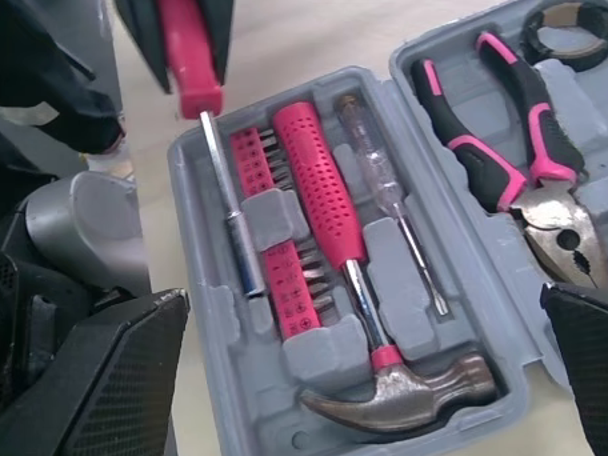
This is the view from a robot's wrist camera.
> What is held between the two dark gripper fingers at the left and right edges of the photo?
Nothing
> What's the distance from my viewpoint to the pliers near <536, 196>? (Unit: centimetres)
22.6
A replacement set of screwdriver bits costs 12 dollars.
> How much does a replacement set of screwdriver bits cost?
It costs 12 dollars.
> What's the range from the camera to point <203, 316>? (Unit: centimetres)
23.9
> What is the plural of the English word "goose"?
The plural of "goose" is "geese".
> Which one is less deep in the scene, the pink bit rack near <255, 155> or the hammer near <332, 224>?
hammer
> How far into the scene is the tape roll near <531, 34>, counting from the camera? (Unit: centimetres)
27.5
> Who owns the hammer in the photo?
The photo can't tell us who owns the hammer.
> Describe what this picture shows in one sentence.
An open grey case of hand tools, many with pink handles or grips, lies on a pale surface, with dark gripper fingers at the left and right edges of the view.
